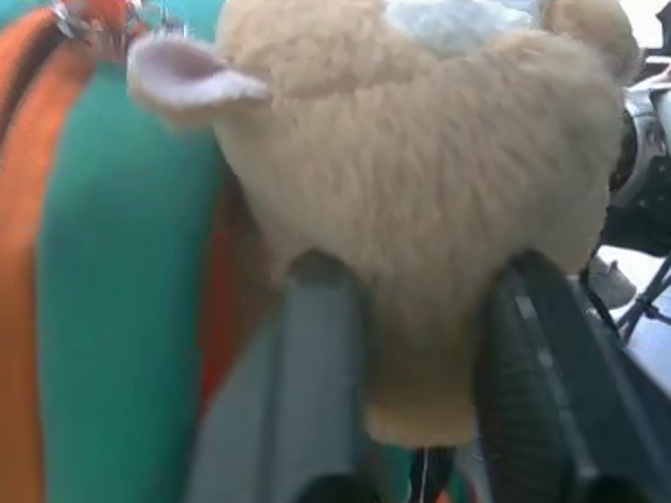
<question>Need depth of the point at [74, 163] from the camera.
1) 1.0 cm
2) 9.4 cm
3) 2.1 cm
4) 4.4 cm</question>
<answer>2)</answer>
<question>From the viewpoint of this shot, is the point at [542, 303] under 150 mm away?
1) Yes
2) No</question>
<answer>1)</answer>
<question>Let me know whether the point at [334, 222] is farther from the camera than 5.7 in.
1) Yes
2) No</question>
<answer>2)</answer>
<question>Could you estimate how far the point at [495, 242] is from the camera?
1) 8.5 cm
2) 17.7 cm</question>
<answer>1)</answer>
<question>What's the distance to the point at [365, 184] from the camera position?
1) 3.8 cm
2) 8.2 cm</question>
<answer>2)</answer>
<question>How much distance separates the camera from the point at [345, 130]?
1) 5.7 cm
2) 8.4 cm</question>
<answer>2)</answer>
